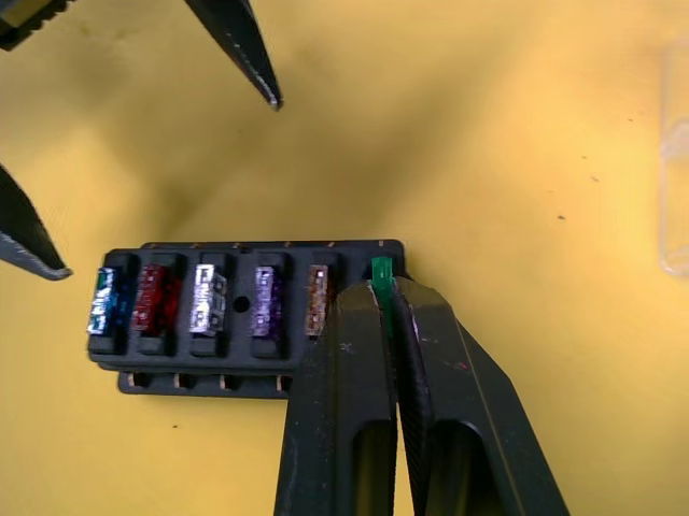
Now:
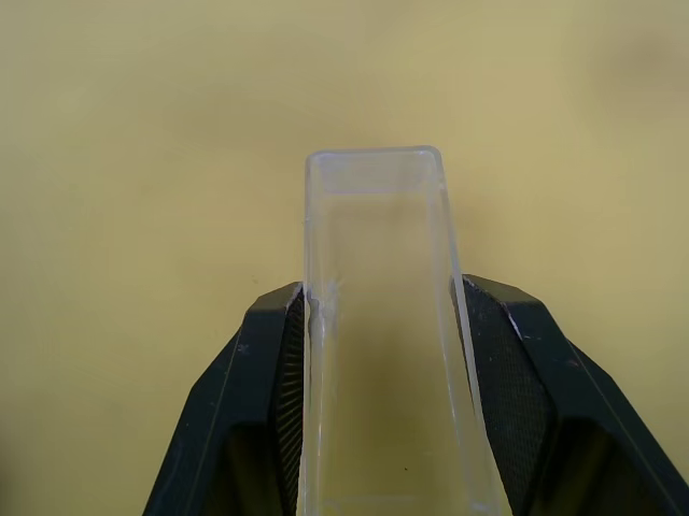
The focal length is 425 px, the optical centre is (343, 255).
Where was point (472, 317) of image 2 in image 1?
on the gripper
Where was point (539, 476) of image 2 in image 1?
on the gripper
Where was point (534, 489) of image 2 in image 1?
on the gripper
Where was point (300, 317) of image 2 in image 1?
on the gripper
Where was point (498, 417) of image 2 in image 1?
on the gripper
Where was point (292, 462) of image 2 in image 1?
on the gripper
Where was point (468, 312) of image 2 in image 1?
on the gripper
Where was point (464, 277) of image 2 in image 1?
on the gripper
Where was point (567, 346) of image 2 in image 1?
on the gripper
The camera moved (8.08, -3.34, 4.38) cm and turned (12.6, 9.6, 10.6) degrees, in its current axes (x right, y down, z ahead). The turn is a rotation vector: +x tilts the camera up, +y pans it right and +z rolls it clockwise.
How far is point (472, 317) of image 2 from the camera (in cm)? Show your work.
In image 1: it moves with the camera, so can't triangulate
Estimated depth ≈ 8.4 cm
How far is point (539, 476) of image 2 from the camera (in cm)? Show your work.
In image 1: it moves with the camera, so can't triangulate
Estimated depth ≈ 6.1 cm
